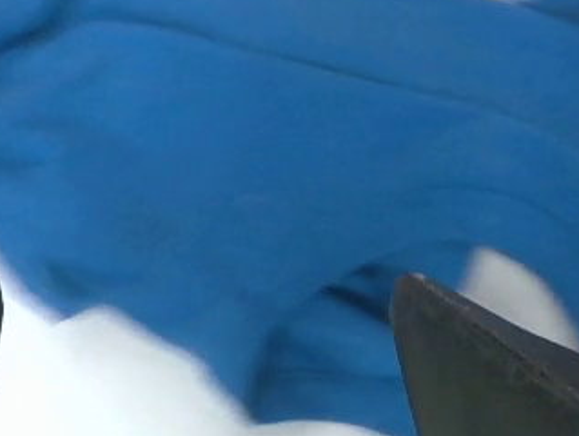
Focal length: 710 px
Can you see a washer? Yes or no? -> No.
In this picture, how far from the camera is the spot at pixel (x=454, y=304)? -> 5.0 inches.
